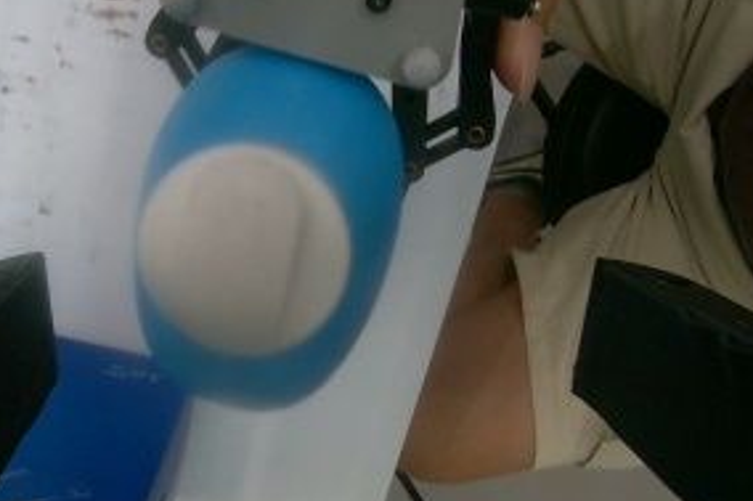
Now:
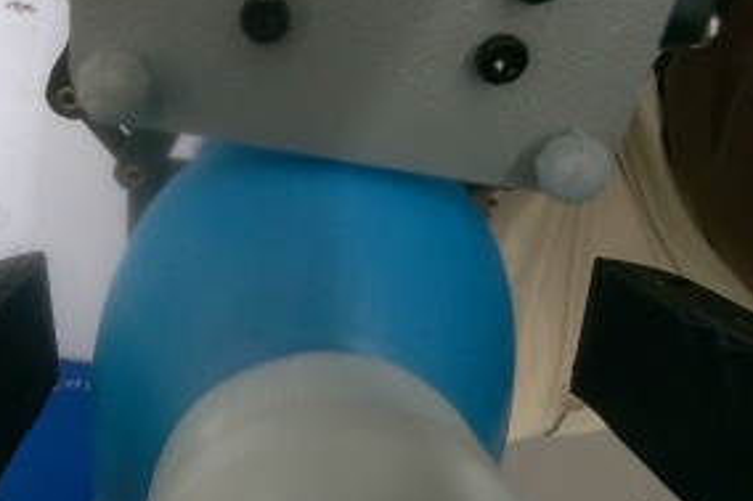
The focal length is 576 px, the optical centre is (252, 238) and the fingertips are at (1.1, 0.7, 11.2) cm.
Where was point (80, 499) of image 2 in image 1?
[154, 451]
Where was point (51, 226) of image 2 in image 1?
[122, 228]
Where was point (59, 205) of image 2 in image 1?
[129, 208]
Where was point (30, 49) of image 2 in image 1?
[123, 71]
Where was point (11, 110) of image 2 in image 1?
[102, 122]
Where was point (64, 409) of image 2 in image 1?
[116, 390]
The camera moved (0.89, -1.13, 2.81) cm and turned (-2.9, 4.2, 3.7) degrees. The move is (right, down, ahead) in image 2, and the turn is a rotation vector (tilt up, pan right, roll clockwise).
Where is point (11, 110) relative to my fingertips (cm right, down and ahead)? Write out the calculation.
Same point in image 1: (102, 122)
Lens distortion: small
Corrected for the turn = (102, 122) rotated by (2.9, -4.2, -3.7) degrees = (46, 100)
Disparity in x = 46 - 11 = 35 px
Pixels from centre = 46 - 252 = -206 px
Depth = (focal length * move right - pixels from centre * move ahead) / disparity = (576 * 0.89 - (-206) * 2.81) / 35 = (512.64 - (-578.86)) / 35 = 1091.5 / 35 = 31.2 cm
Right of the camera = (x - centre x) * depth / focal length = (11 - 252) * 31.2 / 576 = -13.1 cm
Down from the camera = (y - centre y) * depth / focal length = (110 - 238) * 31.2 / 576 = -6.9 cm
Offset = (right, down, depth) - fingertips = (-13.1, -6.9, 31.2) - (1.1, 0.7, 11.2) = (-14.2, -7.6, 20.0) cm
Would closing now pinch that exact spot? no
